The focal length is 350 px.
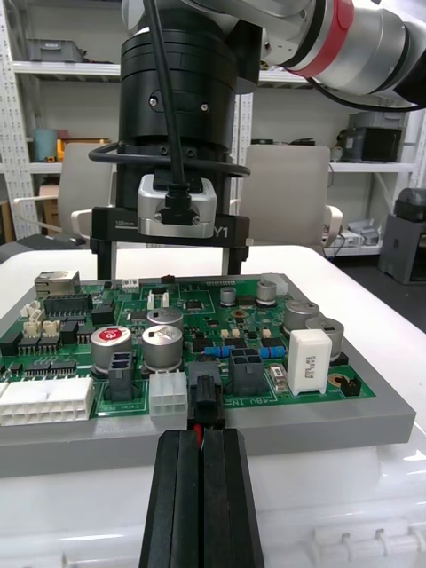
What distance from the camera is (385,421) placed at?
13.5cm

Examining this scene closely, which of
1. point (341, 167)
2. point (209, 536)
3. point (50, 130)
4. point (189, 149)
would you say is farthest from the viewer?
point (341, 167)

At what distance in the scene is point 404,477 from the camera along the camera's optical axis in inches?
5.80

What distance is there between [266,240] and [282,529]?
1.70 m

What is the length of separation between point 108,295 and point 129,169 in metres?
0.09

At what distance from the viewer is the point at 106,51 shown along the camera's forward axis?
244.6 cm

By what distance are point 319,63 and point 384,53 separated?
0.06 m

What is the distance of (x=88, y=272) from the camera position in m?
0.70

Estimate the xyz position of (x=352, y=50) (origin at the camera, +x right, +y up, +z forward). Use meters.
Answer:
(0.127, 0.208, 0.307)

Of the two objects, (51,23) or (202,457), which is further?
(51,23)

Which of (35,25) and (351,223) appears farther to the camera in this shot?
(351,223)

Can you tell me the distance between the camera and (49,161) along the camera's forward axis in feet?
7.70

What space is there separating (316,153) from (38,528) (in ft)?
6.11

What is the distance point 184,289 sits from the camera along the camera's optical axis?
0.826 feet

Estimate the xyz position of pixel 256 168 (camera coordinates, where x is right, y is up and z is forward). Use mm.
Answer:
(233, 583, 1767)

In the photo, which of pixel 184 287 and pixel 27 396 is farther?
pixel 184 287

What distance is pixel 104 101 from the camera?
8.311ft

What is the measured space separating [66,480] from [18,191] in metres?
2.56

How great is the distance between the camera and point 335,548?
0.13 m

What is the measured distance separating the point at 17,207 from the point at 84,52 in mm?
1152

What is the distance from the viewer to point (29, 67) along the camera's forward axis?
2.05 m

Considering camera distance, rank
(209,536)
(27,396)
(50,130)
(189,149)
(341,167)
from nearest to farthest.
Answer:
(209,536)
(27,396)
(189,149)
(50,130)
(341,167)

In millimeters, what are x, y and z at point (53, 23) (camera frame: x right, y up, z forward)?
(-1075, 1786, 2366)
